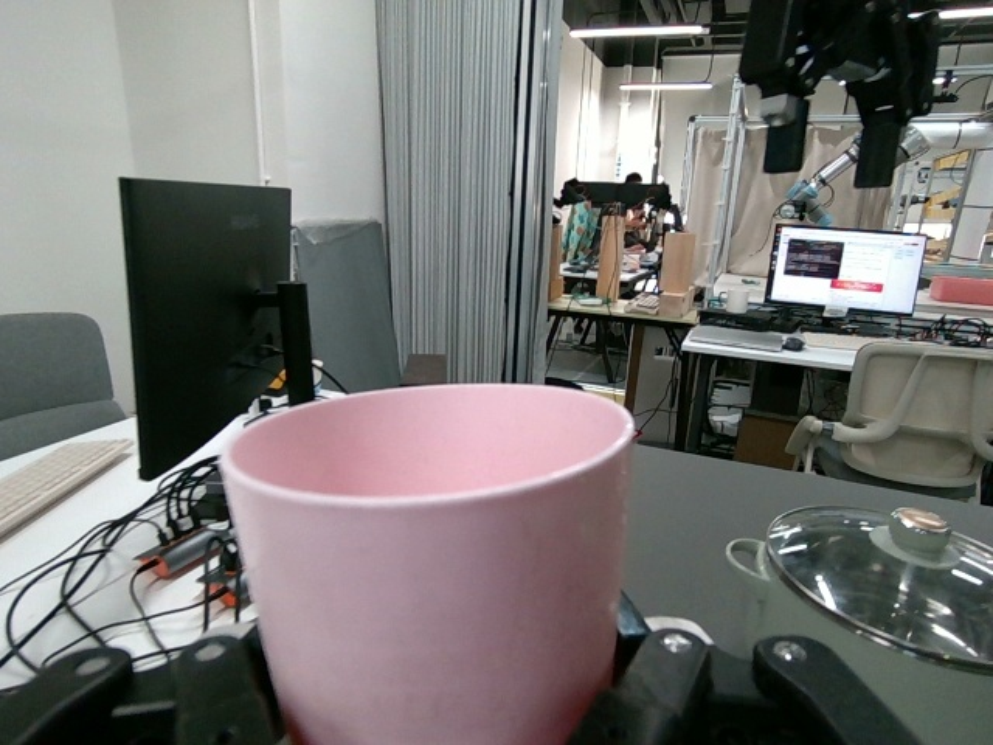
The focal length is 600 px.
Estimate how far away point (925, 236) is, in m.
2.199
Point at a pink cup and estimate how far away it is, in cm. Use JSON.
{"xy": [432, 531], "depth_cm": 7.6}
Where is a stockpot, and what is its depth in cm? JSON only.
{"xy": [888, 589], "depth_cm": 50.0}
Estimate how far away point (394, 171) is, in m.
2.462
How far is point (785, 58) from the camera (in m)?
0.366
